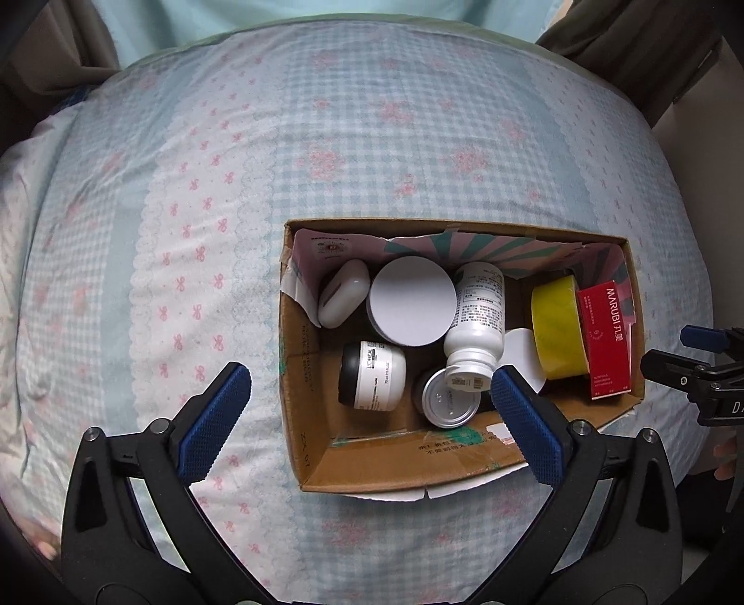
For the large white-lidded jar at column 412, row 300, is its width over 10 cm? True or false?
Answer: false
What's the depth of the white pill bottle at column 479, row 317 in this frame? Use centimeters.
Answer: Somewhere near 20.6 cm.
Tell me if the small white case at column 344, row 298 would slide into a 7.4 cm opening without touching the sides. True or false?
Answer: true
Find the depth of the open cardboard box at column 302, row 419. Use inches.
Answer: Maybe 6.6 in.
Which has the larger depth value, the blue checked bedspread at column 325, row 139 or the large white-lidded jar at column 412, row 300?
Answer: The more distant is the blue checked bedspread.
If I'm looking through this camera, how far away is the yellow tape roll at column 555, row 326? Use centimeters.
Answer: Approximately 20.2 cm.
